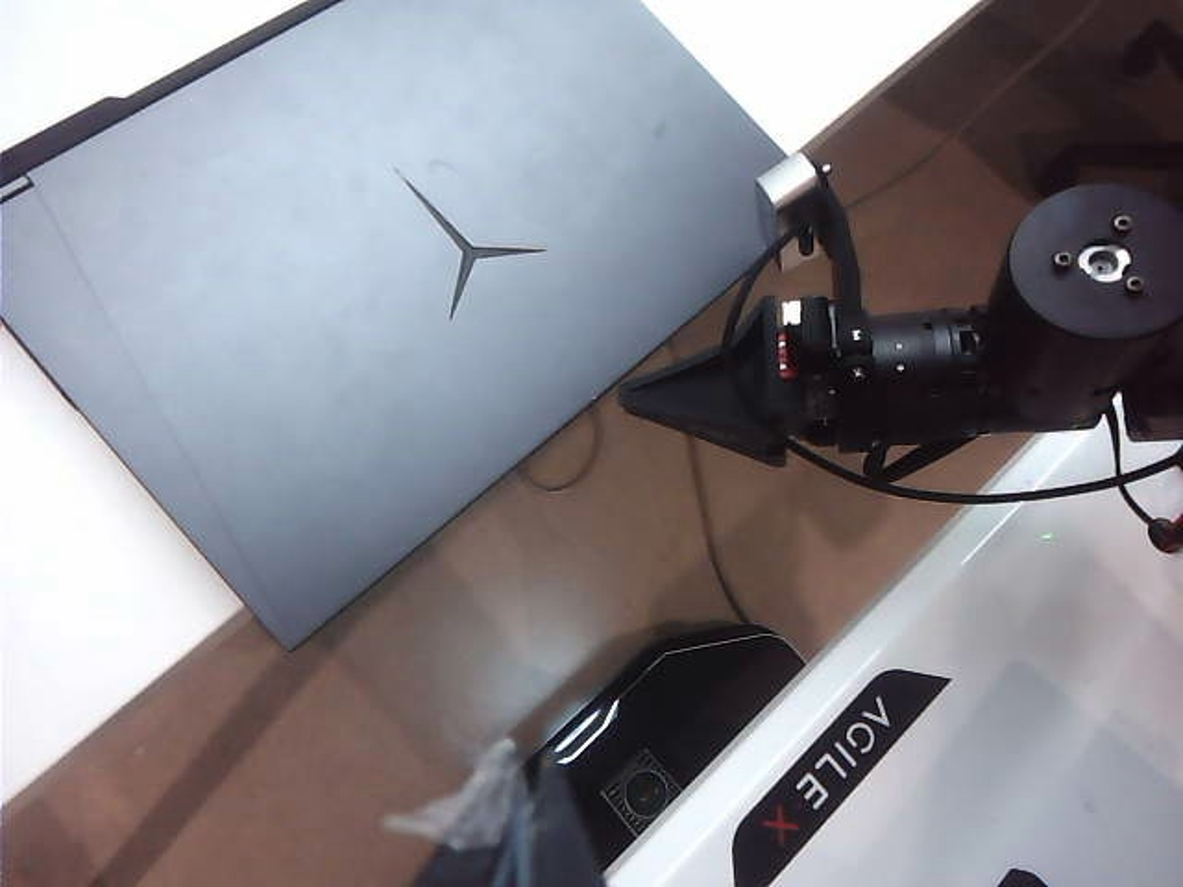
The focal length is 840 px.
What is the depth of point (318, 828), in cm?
102.5
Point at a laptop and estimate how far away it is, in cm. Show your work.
Position in the image: (372, 278)
Edges: (241, 55), (553, 430)
Size in the image = sqrt((553 - 241)^2 + (430 - 55)^2) = 488 px
Real size ≈ 24.9 cm
Distance = focal length * real size / size in the image = 840 * 24.9 / 488 = 42.9 cm
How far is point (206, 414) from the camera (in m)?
0.371
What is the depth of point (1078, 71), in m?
1.650
